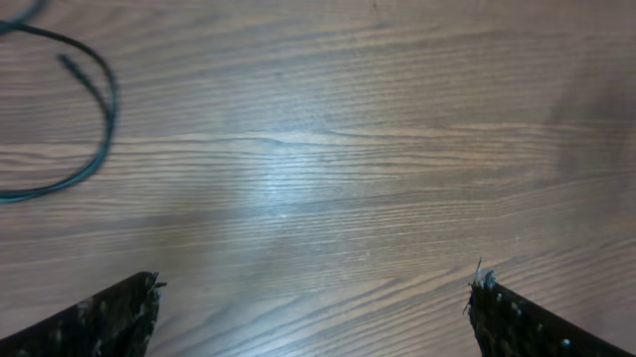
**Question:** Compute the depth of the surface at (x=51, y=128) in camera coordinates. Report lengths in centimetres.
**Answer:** 27.3 cm

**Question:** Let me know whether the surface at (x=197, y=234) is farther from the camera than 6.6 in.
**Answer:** yes

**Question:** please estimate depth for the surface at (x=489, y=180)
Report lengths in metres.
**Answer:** 0.385 m

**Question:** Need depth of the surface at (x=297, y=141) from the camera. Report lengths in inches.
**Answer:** 12.9 in

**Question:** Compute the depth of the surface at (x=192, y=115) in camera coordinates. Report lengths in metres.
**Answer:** 0.303 m

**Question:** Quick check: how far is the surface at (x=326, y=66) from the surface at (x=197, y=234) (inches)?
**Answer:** 8.4 in

